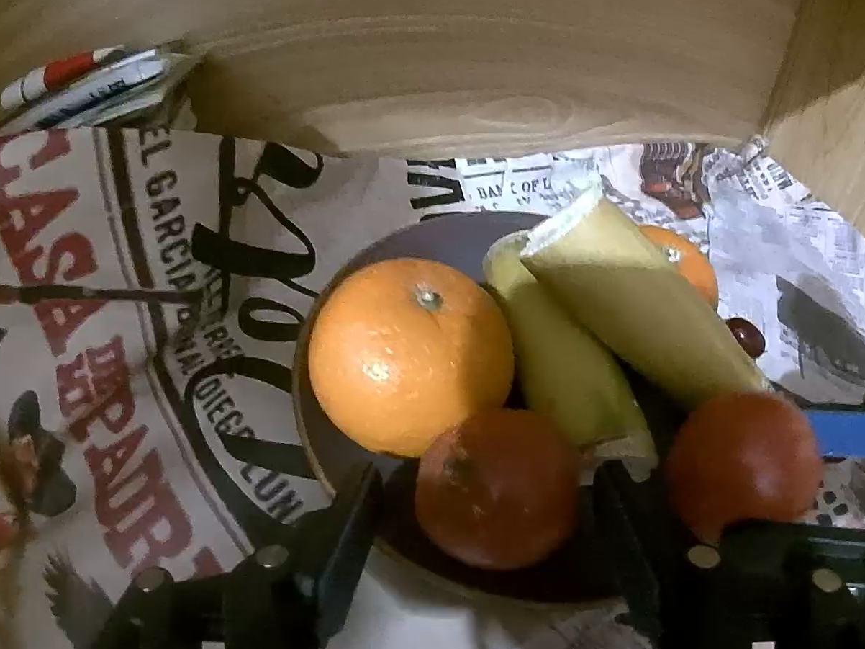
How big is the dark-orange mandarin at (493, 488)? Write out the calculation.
Real size ≈ 4.2 cm
Endpoints: (416, 480), (578, 497)
Size in the image = √((578 - 416)² + (497 - 480)²) = 163 px
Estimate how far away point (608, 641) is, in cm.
12.1
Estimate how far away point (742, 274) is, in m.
0.27
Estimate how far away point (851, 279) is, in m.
0.32
